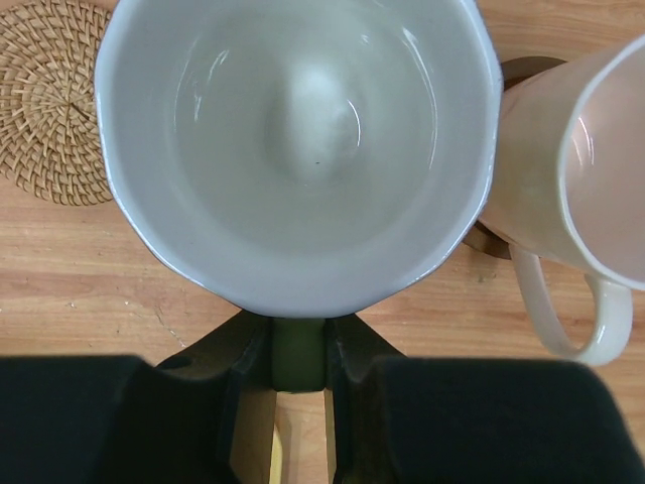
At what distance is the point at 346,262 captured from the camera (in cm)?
9.0

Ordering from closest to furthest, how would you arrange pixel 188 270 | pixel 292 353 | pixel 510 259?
pixel 188 270 → pixel 292 353 → pixel 510 259

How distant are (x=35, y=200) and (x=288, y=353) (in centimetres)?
18.3

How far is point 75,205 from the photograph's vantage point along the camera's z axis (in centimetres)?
20.4

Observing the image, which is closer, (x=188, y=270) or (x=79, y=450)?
(x=79, y=450)

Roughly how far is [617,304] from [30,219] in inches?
10.87

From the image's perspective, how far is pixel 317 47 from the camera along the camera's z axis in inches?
3.92

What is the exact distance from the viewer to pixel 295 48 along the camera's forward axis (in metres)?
0.099

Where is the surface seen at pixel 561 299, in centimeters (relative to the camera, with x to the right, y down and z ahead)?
(15.0, 3.8, 24.1)

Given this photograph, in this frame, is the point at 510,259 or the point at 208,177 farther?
the point at 510,259

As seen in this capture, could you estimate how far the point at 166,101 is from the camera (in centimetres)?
8.8

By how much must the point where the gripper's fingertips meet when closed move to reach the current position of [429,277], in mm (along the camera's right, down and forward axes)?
(71, 3, 82)

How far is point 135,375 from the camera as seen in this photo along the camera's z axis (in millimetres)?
33

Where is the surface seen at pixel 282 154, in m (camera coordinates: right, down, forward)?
(-0.010, -0.024, 0.110)

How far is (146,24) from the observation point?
0.078 meters

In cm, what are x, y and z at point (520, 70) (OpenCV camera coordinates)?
(10.6, -8.9, 20.4)

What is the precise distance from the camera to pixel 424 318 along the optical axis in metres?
0.235

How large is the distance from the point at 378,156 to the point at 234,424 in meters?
0.074

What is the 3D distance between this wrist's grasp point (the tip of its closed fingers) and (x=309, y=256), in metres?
0.060

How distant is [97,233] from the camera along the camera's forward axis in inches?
8.32

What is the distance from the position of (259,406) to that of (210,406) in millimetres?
31

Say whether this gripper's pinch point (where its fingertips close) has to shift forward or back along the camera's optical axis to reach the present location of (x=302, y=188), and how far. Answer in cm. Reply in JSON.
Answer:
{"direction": "back", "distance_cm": 4.1}

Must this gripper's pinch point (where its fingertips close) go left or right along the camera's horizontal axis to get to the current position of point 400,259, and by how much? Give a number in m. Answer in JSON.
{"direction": "right", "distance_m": 0.024}

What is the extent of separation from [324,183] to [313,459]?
20.6cm

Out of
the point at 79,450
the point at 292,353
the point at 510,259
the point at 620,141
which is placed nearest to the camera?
the point at 79,450

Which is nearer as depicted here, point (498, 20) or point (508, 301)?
point (498, 20)

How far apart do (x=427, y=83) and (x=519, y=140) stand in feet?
0.244
